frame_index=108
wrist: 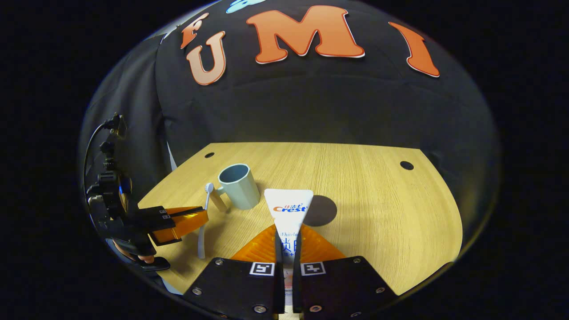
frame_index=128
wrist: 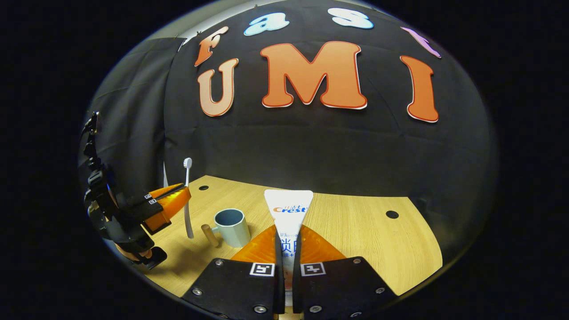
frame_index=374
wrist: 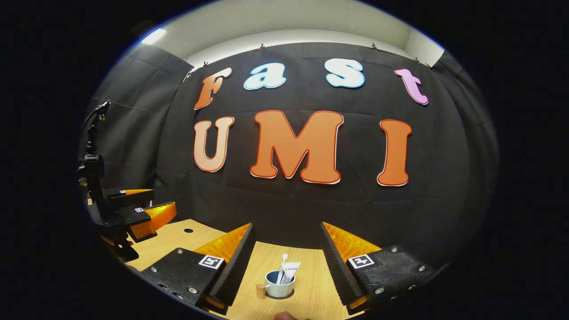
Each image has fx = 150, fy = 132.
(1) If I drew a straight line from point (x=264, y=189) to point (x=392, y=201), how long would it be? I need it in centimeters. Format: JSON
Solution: {"answer_cm": 49.4}
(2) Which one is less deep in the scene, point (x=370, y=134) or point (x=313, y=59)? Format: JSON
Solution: {"answer": "point (x=370, y=134)"}
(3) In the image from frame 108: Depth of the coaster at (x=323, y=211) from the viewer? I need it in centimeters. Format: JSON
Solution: {"answer_cm": 28.8}
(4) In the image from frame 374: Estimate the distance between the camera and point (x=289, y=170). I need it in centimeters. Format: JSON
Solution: {"answer_cm": 49.0}
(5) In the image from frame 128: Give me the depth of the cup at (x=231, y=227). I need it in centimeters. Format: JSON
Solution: {"answer_cm": 25.7}
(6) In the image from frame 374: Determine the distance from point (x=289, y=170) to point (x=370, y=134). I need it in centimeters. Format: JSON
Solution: {"answer_cm": 31.9}
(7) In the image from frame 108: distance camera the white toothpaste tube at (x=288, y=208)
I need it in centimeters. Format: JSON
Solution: {"answer_cm": 13.8}
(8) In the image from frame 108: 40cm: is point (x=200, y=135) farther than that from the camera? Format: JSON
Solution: {"answer": true}
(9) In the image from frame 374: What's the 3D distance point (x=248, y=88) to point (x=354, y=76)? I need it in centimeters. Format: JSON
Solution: {"answer_cm": 48.1}
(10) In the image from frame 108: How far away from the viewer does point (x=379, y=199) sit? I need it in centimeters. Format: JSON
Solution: {"answer_cm": 28.0}
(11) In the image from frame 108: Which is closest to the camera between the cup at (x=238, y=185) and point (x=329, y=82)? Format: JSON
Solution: {"answer": "cup at (x=238, y=185)"}
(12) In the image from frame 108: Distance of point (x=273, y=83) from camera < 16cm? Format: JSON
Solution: {"answer": false}
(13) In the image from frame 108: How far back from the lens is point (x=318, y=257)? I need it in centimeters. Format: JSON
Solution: {"answer_cm": 7.7}
